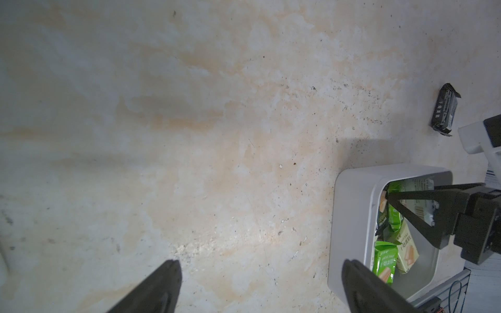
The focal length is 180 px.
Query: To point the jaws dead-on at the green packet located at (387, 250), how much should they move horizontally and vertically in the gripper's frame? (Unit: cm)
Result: 19.7 right, then 13.8 down
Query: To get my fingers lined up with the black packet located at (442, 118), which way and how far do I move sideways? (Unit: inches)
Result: 13.2 right
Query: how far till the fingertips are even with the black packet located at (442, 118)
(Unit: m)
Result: 0.244
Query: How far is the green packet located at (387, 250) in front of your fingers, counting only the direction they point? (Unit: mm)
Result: 111
